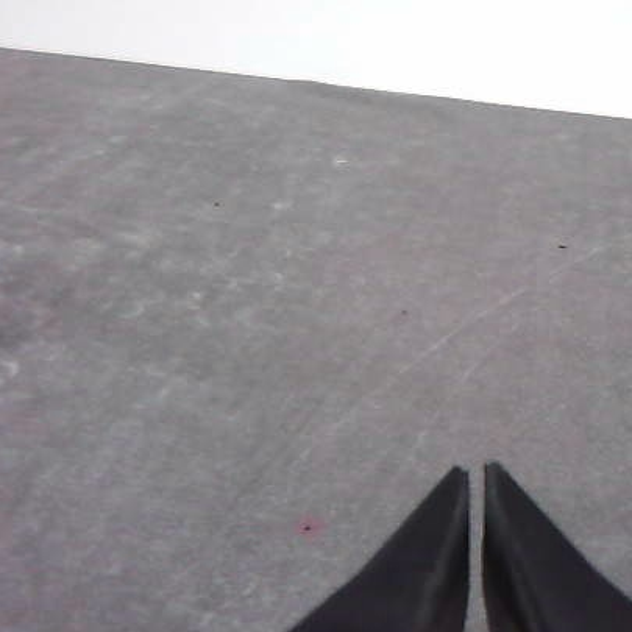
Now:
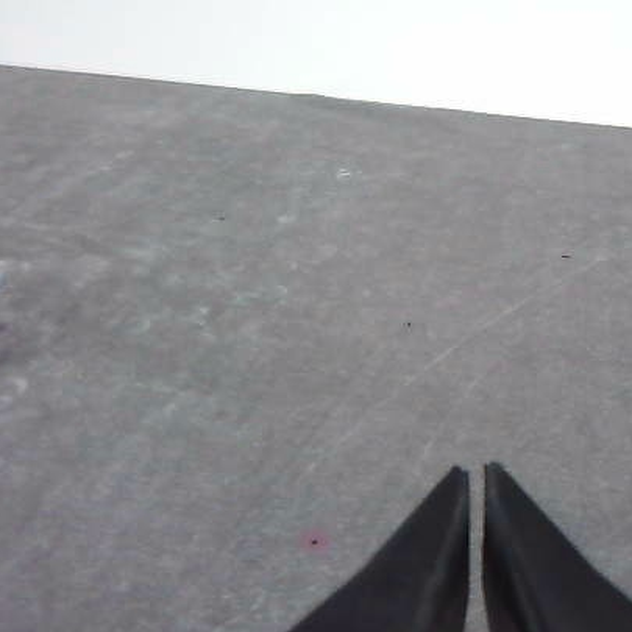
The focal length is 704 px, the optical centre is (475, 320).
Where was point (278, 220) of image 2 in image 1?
[273, 207]
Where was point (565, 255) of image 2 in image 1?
[562, 245]
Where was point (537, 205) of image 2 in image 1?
[534, 195]
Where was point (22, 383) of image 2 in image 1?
[13, 366]
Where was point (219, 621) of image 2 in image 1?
[210, 606]
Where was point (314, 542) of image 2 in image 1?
[307, 528]
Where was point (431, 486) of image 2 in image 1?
[427, 478]
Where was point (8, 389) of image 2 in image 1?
out of view
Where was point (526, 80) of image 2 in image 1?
[525, 69]
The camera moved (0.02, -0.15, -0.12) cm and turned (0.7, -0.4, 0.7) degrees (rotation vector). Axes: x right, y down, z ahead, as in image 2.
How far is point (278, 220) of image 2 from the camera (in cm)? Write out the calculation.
Match in image 1: (273, 207)
Lens distortion: small
Corrected for the turn = (273, 207) rotated by (-0.7, 0.4, -0.7) degrees = (277, 218)
Disparity in y = 218 - 220 = -2 px, too small to triangulate
Depth by eye ~ 46.6 cm
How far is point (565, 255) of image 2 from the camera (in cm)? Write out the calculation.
Match in image 1: (562, 245)
Lens distortion: small
Corrected for the turn = (562, 245) rotated by (-0.7, 0.4, -0.7) degrees = (566, 253)
Disparity in y = 253 - 255 = -2 px, too small to triangulate
Depth by eye ~ 45.7 cm
